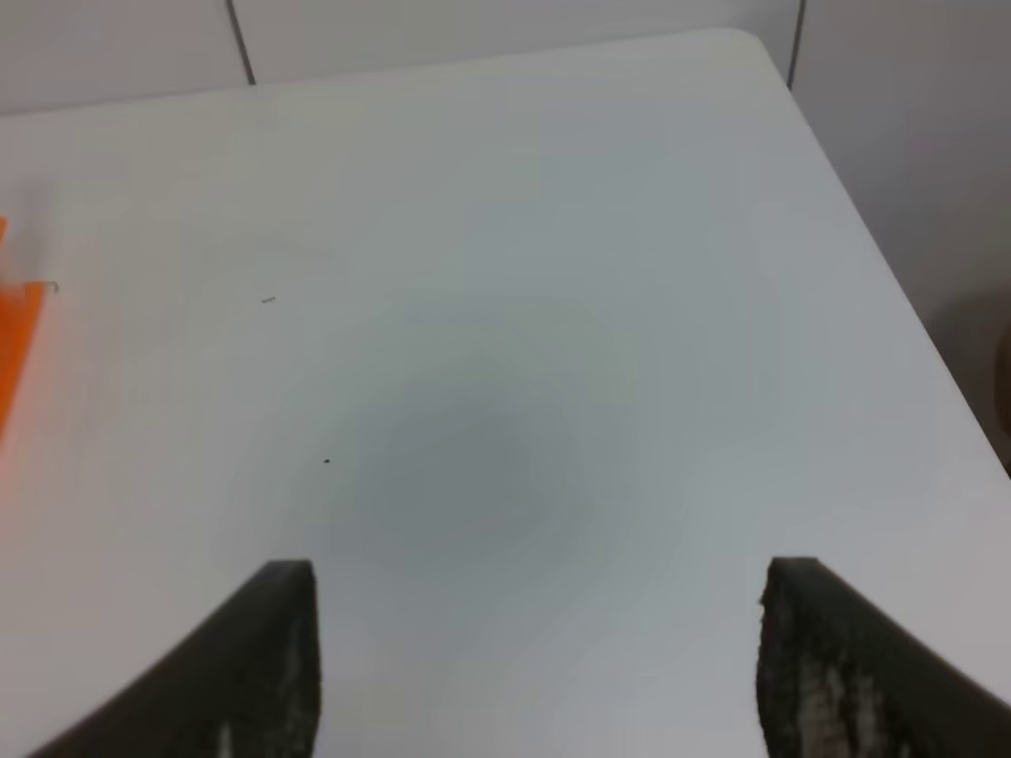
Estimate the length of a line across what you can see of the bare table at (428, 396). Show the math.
Actual span ≈ 46.5 cm
Edge pixels: (30, 396), (959, 396)
Span in the image = 959 − 30 = 929 px
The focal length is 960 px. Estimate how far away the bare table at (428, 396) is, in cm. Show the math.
Distance from the camera = focal length × actual span ÷ span in the image = 960 × 46.5 ÷ 929 = 48.1 cm
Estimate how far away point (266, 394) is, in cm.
49.3
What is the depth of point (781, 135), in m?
0.617
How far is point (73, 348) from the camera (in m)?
0.525
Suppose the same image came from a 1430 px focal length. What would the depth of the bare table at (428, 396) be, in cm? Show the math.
Distance from the camera = focal length × actual span ÷ span in the image = 1430 × 46.5 ÷ 929 = 71.6 cm
